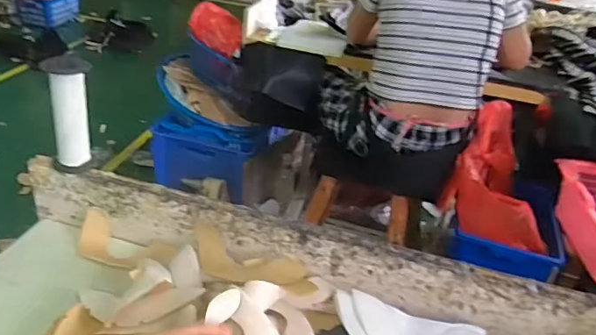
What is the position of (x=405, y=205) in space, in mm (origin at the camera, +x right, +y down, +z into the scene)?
(304, 109, 1445)

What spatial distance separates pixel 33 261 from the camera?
66.0 centimetres

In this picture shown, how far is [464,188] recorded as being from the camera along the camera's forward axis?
53.27 inches

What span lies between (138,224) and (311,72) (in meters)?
1.04

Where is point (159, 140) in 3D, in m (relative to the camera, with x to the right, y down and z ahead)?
(-0.515, -0.099, 1.858)

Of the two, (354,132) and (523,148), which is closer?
(354,132)

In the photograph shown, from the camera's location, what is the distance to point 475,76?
4.222ft

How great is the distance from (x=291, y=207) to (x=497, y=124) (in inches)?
34.22

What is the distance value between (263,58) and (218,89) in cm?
31.5

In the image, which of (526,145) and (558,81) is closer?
(558,81)

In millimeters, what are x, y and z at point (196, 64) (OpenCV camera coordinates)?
(-380, -385, 1881)

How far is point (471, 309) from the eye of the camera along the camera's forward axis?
0.62 metres

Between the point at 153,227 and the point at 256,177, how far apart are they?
45.54 inches

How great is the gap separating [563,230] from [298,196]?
92.6 centimetres

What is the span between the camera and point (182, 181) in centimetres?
184.4

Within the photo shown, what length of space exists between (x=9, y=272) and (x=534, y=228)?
1.12m

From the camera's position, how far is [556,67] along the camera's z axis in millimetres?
1558

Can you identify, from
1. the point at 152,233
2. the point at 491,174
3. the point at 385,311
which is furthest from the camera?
the point at 491,174

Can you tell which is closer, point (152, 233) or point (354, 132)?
point (152, 233)

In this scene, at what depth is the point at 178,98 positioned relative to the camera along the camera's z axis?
1.83 meters

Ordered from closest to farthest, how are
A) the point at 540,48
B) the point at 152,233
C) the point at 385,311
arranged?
1. the point at 385,311
2. the point at 152,233
3. the point at 540,48

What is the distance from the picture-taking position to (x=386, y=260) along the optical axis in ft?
2.02

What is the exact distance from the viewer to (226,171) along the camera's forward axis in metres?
1.89
